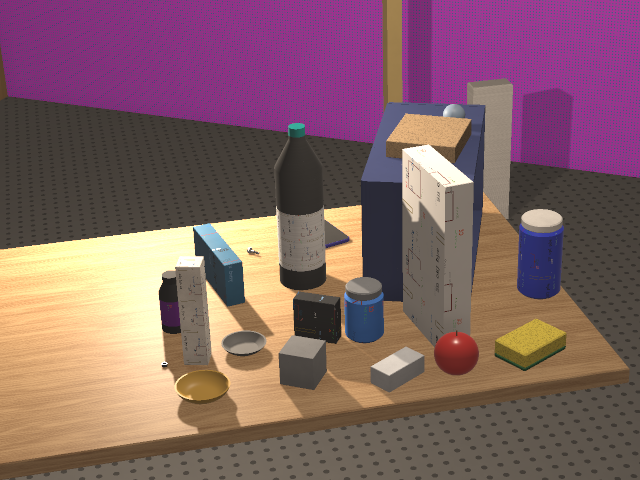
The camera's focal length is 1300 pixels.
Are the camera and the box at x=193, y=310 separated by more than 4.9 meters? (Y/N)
N
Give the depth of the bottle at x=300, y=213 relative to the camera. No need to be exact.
It's about 2.4 meters away.
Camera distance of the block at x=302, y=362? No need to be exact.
I'd estimate 2.1 meters.
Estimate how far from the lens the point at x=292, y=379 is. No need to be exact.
The camera is 2.1 meters from the point at x=292, y=379.
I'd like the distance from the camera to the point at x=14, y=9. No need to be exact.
5.6 meters from the camera.
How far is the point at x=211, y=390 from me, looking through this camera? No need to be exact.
2.1 meters, roughly.
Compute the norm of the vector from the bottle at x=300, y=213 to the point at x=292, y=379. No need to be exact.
About 0.4 meters, straight-line.
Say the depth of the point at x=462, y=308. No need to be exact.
2.2 meters from the camera.
